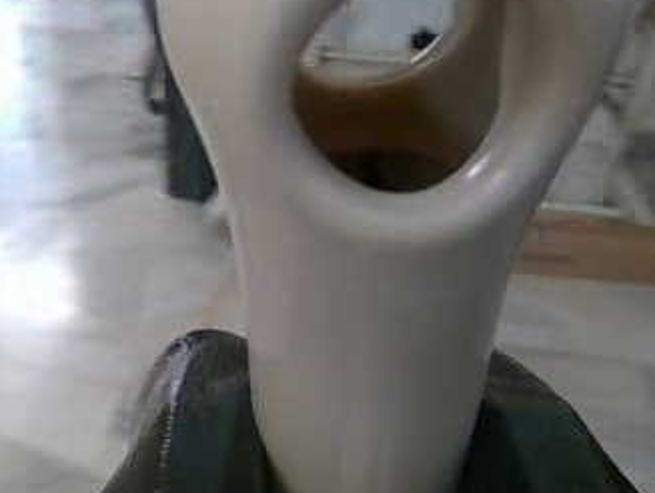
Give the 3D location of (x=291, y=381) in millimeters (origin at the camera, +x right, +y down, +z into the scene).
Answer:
(-3, 11, 67)

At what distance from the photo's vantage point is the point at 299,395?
6.7cm

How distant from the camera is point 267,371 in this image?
69 mm

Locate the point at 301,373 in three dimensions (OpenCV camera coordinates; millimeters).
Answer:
(-2, 10, 66)

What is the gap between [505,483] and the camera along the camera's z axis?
7.1cm

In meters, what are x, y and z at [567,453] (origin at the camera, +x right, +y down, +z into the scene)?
(0.021, 0.018, 0.072)

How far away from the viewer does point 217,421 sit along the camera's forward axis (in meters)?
0.069

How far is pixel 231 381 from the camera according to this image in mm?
75

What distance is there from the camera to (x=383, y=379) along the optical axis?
0.064 meters

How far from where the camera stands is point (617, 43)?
0.063m

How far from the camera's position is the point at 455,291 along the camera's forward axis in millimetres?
61

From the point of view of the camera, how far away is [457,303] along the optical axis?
6.2 cm

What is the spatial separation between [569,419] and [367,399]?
0.023m
